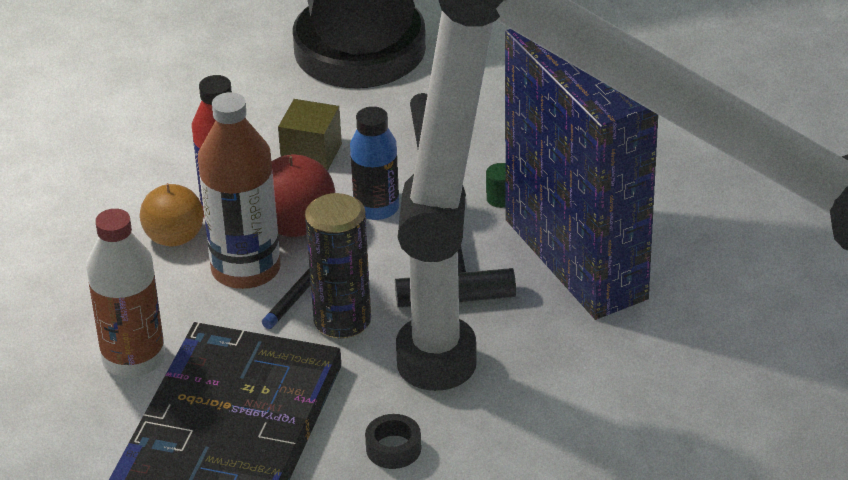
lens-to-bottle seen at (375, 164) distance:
2.10 meters.
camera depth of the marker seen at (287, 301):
2.04 meters.
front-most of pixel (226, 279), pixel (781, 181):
Pixel (781, 181).
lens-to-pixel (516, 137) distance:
2.05 meters.
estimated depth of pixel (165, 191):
2.10 meters.
